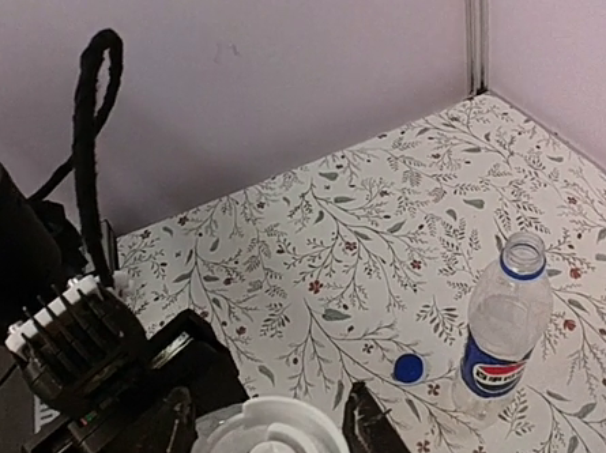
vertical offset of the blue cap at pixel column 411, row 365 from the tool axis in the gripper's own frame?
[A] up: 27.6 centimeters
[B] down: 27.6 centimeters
B
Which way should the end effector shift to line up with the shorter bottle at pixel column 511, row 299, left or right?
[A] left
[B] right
B
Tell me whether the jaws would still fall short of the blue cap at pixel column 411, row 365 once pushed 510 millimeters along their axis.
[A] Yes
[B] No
B
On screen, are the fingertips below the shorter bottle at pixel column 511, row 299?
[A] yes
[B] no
A
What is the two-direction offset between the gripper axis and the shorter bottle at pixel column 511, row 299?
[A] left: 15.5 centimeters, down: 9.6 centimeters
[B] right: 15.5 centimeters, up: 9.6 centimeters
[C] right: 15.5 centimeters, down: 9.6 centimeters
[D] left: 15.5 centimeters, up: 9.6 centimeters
C
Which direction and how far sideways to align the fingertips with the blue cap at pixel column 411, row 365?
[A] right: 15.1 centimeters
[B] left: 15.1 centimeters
A
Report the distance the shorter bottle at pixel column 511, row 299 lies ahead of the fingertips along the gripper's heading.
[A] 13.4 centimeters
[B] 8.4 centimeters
A
